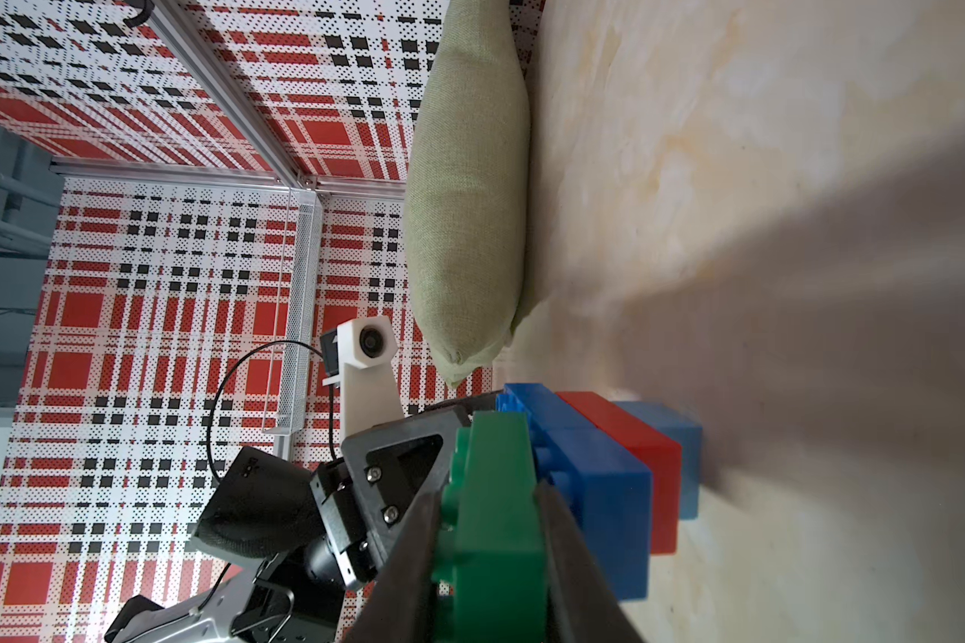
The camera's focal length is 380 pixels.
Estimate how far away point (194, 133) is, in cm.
70.1
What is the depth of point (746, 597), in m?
0.114
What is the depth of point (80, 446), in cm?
73.5
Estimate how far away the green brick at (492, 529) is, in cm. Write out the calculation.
Real size ≈ 2.2 cm
Edges: (438, 529), (541, 529)
Apparent size = 541 - 438 = 103 px
Depth = focal length * real size / apparent size = 380 * 2.2 / 103 = 8.1 cm
